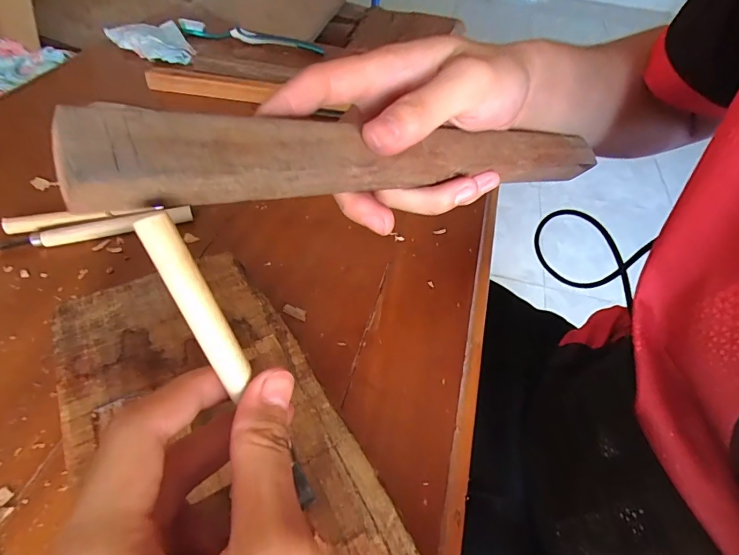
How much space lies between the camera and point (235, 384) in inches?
6.00

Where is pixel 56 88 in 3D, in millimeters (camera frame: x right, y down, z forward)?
(-355, -215, 477)

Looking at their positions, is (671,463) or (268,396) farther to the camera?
(671,463)

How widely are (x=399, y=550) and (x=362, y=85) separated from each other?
0.668ft

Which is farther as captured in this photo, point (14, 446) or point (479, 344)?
point (479, 344)

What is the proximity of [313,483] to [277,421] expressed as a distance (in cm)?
5.2

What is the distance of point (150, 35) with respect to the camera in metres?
0.52

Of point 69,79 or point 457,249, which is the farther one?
point 69,79

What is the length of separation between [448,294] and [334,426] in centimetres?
14.5

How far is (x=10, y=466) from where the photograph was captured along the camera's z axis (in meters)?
0.21

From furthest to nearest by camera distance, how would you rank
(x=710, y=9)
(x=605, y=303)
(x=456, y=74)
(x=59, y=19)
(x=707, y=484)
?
(x=605, y=303) > (x=59, y=19) > (x=710, y=9) > (x=707, y=484) > (x=456, y=74)

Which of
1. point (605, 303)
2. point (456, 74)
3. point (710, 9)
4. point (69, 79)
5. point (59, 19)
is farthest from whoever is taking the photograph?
point (605, 303)

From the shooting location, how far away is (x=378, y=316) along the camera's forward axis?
11.28 inches

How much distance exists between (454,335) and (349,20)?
1423 mm

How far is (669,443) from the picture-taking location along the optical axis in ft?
0.75

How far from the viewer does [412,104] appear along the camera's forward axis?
18.8 centimetres

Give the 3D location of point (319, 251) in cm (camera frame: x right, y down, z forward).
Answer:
(-3.7, -2.0, 31.7)

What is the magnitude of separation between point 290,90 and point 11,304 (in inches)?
9.40

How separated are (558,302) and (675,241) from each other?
41.52 inches

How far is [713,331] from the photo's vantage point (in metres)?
0.23

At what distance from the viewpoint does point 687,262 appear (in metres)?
0.24

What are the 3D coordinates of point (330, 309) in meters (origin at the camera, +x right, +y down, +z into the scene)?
(-0.027, 0.022, 0.289)

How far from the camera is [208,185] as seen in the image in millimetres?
151
